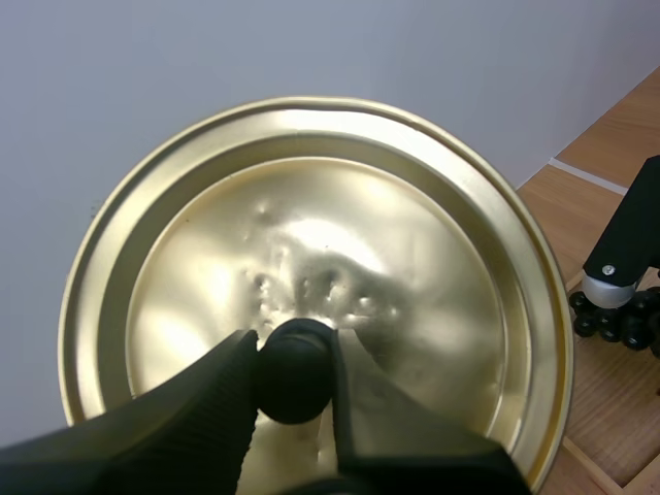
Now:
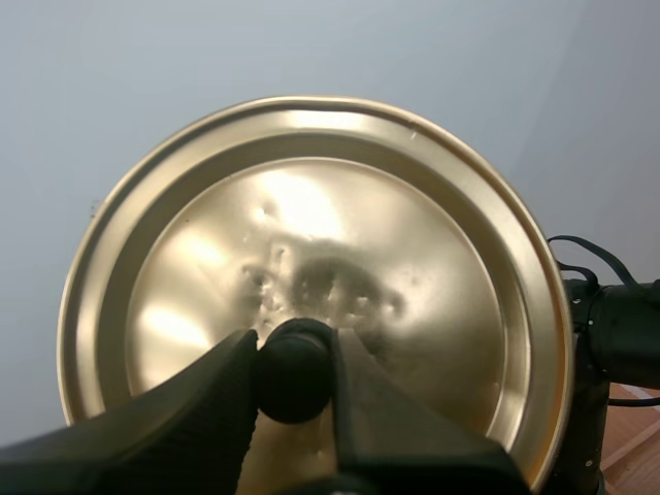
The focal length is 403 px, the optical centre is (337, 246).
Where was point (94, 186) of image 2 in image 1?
out of view
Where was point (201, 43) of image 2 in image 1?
out of view
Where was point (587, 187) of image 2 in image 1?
[503, 26]
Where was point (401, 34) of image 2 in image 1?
out of view
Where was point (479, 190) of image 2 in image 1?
moved
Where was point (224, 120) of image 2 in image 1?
moved
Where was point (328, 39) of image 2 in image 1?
out of view
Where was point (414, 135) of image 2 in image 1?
moved
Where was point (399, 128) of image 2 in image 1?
moved
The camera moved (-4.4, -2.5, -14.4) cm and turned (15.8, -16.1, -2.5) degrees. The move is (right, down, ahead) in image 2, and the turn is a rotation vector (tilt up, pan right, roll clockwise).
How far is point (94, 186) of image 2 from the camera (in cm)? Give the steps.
In image 1: out of view, so can't triangulate
Depth: about 38.6 cm
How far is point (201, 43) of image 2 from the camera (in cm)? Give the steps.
In image 1: out of view, so can't triangulate
Depth: about 37.0 cm
